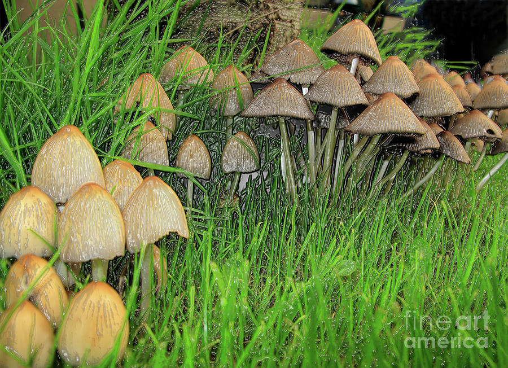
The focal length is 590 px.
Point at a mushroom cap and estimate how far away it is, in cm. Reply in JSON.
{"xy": [91, 226], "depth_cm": 24.3}
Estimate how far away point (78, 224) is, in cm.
24.2
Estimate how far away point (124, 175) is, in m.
0.283
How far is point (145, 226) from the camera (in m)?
0.259
